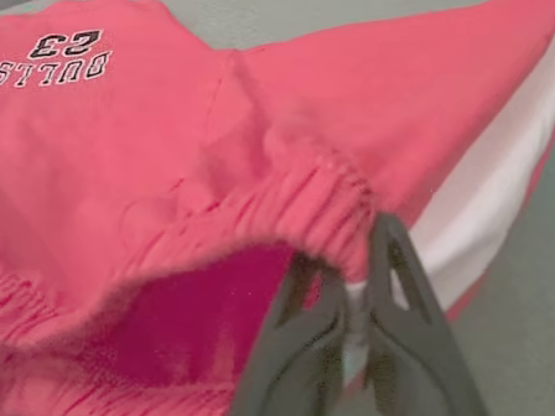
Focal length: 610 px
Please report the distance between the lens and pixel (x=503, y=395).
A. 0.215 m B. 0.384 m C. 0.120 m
A
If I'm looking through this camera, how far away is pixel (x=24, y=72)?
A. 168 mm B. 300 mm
B
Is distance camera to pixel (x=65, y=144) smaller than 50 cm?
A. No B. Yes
B
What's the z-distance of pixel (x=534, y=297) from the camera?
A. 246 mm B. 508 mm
A
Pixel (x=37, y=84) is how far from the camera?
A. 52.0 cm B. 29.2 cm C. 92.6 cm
B
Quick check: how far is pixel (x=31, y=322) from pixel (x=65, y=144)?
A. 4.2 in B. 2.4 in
A
